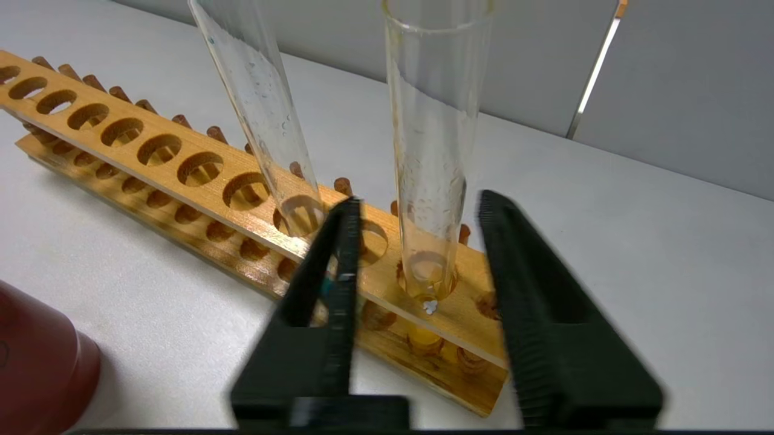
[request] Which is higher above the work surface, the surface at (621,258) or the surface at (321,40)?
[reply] The surface at (321,40).
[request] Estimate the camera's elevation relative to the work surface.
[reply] Approx. 21.5 cm.
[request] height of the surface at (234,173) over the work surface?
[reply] Approx. 8.7 cm.
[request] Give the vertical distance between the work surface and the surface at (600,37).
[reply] Approx. 8.0 cm.
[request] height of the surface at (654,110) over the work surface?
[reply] Approx. 4.2 cm.
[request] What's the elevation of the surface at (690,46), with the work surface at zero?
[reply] Approx. 8.6 cm.
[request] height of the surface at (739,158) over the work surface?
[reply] Approx. 2.4 cm.
